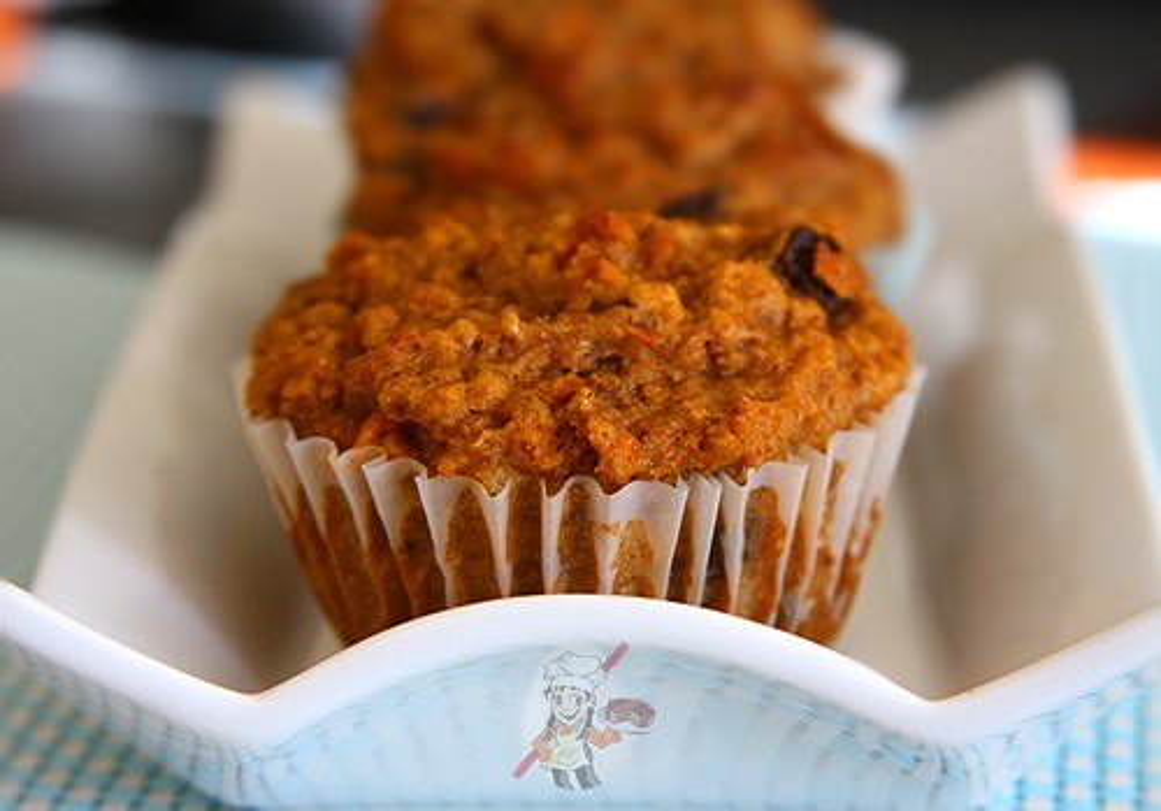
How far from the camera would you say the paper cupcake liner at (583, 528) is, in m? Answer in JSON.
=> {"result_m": 0.261}
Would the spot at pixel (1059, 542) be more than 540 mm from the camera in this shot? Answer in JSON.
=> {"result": false}
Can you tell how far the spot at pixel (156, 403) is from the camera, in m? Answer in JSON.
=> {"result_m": 0.310}
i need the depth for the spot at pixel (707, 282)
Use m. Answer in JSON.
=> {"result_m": 0.268}
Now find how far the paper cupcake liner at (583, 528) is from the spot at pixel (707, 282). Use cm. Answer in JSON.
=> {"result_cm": 3.0}
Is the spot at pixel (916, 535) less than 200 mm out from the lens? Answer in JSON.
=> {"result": false}
